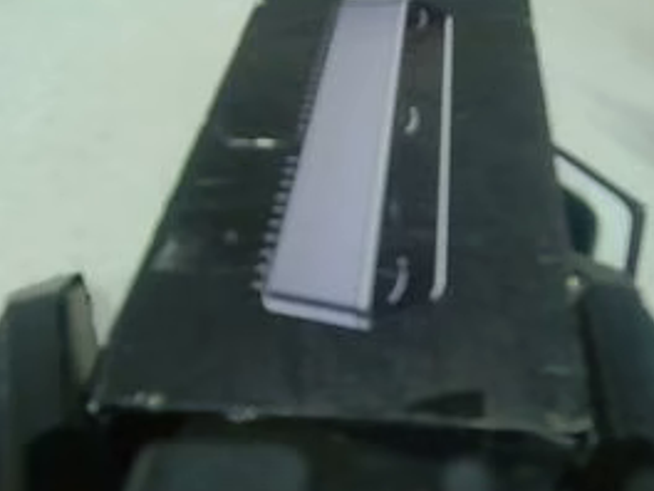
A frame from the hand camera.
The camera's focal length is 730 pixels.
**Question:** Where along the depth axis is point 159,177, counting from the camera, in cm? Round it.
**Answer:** 14 centimetres

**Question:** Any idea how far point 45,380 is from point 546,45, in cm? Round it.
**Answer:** 21 centimetres

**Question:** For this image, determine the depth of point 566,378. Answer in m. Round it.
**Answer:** 0.08 metres

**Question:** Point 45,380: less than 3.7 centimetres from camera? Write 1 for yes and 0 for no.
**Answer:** 0

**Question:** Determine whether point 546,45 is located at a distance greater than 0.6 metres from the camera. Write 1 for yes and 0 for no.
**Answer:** 0

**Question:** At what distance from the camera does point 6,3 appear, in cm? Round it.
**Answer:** 15 centimetres

